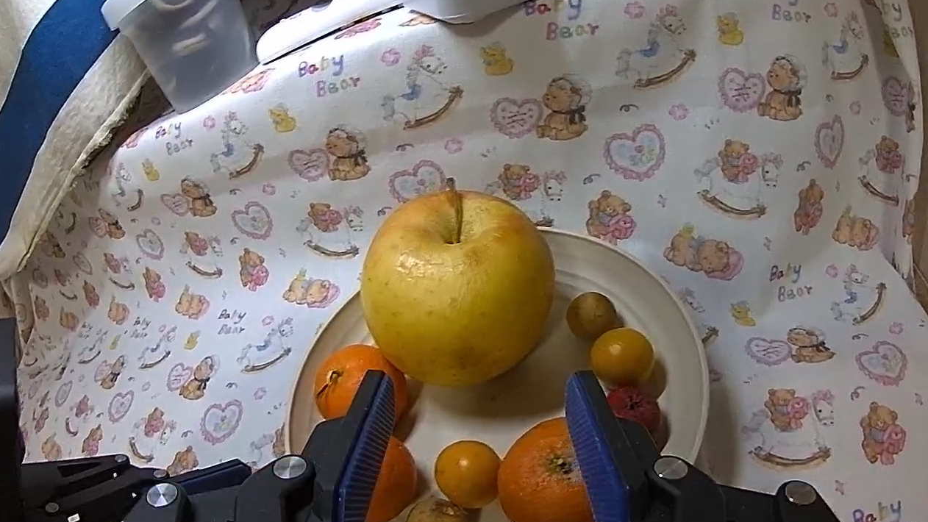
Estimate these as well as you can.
(1) Splitting the image down the middle, would the left piece hold less or more of the red fruit at (629,403) than the right piece?
Solution: Less.
(2) Tracing a straight line with your finger from the apple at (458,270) toward the red fruit at (629,403), do you move left or right?
Solution: Right.
(3) To crop the red fruit at (629,403) out of the photo while keeping the apple, which edge should you trim from: top or bottom?
Solution: Bottom.
(4) Zoomed in at the top of this image and scrolling down, which of the red fruit at (629,403) or the apple comes into view first?
Solution: The apple.
